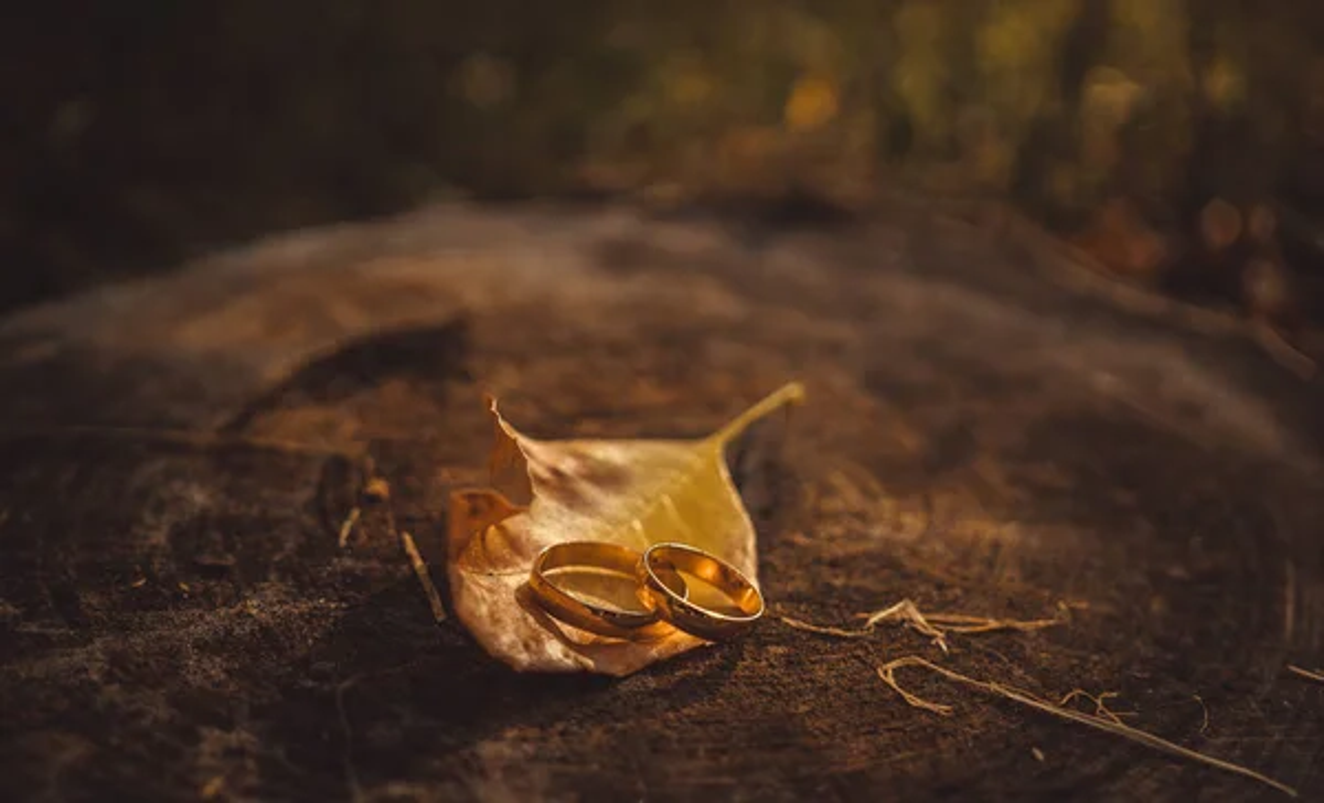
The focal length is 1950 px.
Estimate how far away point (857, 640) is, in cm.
29.5
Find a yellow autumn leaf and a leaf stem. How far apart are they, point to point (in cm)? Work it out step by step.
Yellow autumn leaf: at (590, 512), depth ≈ 30.6 cm
Leaf stem: at (760, 411), depth ≈ 34.6 cm
Gap in the image plane ≈ 3.3 cm
Depth gap = 34.6 − 30.6 = 4.0 cm
Distance = √(gap in the image plane² + depth gap²) = √(3.3² + 4.0²) = 5.2 cm
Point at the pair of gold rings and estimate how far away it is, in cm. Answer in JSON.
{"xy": [647, 590], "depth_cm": 29.1}
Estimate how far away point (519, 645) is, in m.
0.282
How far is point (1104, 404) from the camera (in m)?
0.386
